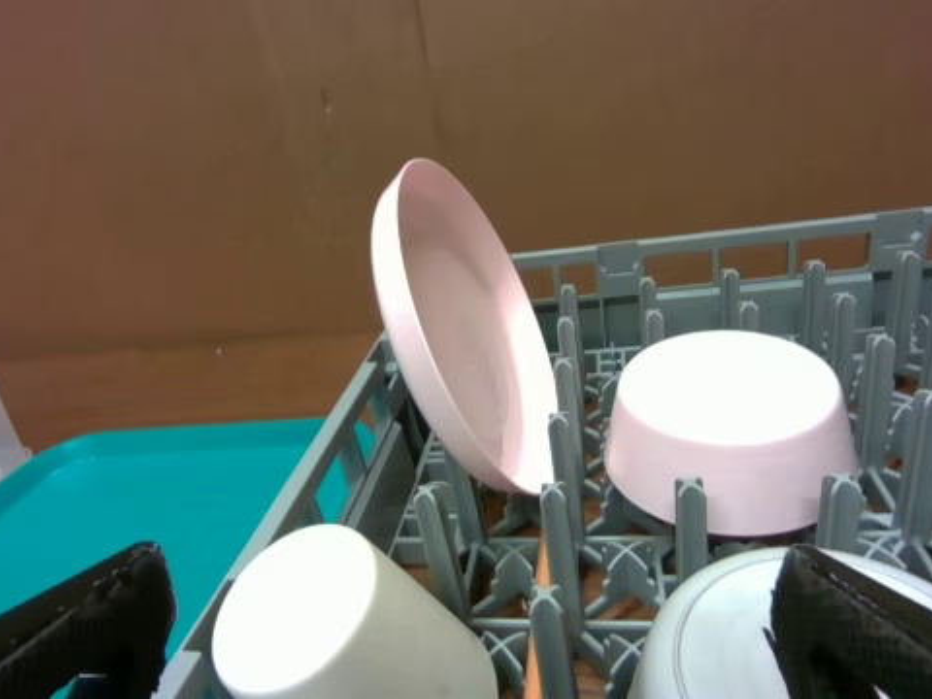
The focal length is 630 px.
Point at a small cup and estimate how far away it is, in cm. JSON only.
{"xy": [342, 622], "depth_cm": 17.6}
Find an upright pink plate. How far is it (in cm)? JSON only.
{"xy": [459, 321], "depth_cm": 35.4}
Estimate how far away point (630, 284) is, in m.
0.474
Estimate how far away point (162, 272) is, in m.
0.699
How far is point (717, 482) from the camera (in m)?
0.259
